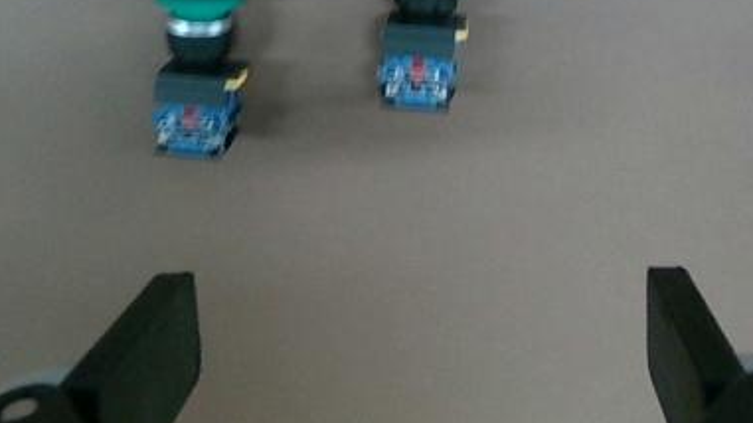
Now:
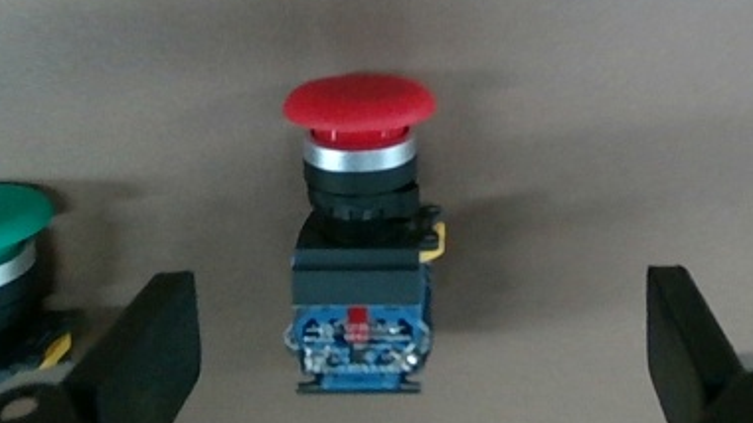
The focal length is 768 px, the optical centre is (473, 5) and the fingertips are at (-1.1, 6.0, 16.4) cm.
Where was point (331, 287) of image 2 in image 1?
[404, 46]
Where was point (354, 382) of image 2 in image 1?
[412, 104]
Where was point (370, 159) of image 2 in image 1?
out of view
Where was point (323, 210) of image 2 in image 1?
[402, 4]
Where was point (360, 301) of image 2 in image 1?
[420, 55]
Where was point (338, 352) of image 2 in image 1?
[405, 84]
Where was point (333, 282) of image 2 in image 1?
[406, 44]
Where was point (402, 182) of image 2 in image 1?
out of view
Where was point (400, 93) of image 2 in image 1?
out of view
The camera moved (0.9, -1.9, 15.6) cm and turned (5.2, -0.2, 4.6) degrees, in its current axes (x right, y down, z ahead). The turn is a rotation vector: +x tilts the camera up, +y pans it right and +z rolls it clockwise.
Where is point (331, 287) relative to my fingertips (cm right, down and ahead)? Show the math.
In image 1: (404, 46)
Lens distortion: small
Without the rotation = (404, 46) rotated by (-5.2, 0.2, -4.6) degrees = (412, 122)
Parallax in y = 122 - 287 = -165 px
Pixels from centre = 122 - 5 = 117 px
Depth = (focal length * move down - pixels from centre * move ahead) / parallax = (768 * (-1.9) - 117 * 15.6) / (-165) = (-1459.2 - 1825.2) / (-165) = -3284.4 / (-165) = 19.9 cm
Right of the camera = (x - centre x) * depth / focal length = (331 - 473) * 19.9 / 768 = -3.7 cm
Down from the camera = (y - centre y) * depth / focal length = (287 - 5) * 19.9 / 768 = 7.3 cm
Offset = (right, down, depth) - fingertips = (-3.7, 7.3, 19.9) - (-1.1, 6.0, 16.4) = (-2.6, 1.3, 3.5) cm
Would closing now pinch that exact spot? no
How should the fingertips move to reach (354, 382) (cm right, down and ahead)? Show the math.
In image 1: (412, 104)
Lens distortion: small
Without the rotation = (412, 104) rotated by (-5.2, 0.2, -4.6) degrees = (425, 180)
Parallax in y = 180 - 382 = -202 px
Pixels from centre = 180 - 5 = 175 px
Depth = (focal length * move down - pixels from centre * move ahead) / parallax = (768 * (-1.9) - 175 * 15.6) / (-202) = (-1459.2 - 2730) / (-202) = -4189.2 / (-202) = 20.7 cm
Right of the camera = (x - centre x) * depth / focal length = (354 - 473) * 20.7 / 768 = -3.2 cm
Down from the camera = (y - centre y) * depth / focal length = (382 - 5) * 20.7 / 768 = 10.2 cm
Offset = (right, down, depth) - fingertips = (-3.2, 10.2, 20.7) - (-1.1, 6.0, 16.4) = (-2.1, 4.2, 4.3) cm
Would closing now pinch that exact spot? no
